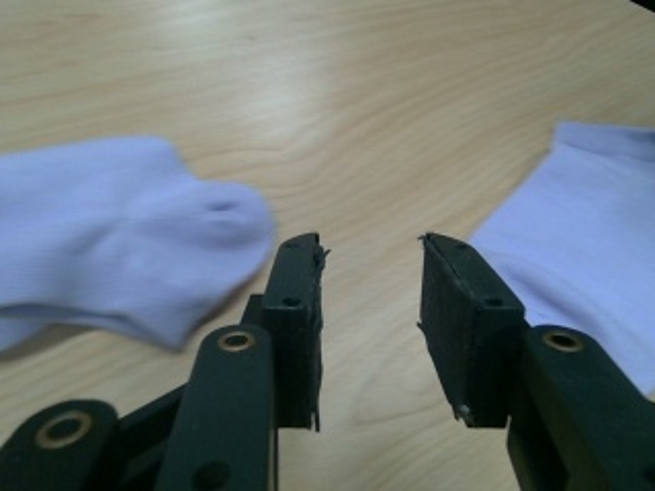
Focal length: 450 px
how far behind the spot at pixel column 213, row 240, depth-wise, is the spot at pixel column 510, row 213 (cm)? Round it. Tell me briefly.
About 3 cm further away.
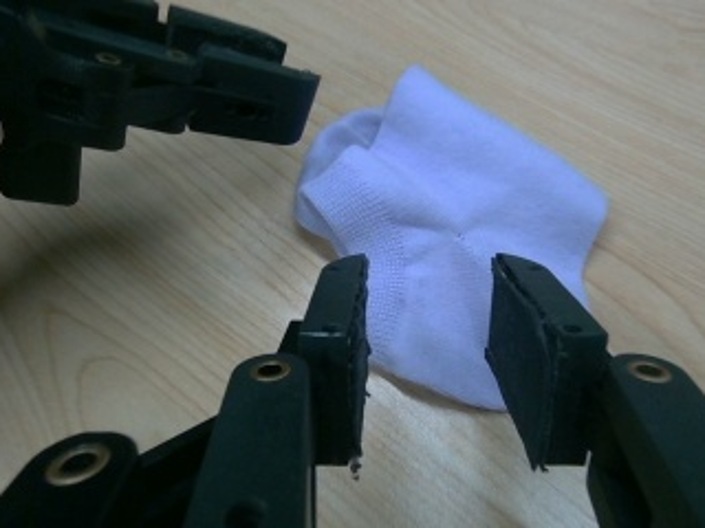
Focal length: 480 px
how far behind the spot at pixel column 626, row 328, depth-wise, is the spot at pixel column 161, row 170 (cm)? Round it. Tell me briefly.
About 7 cm further away.
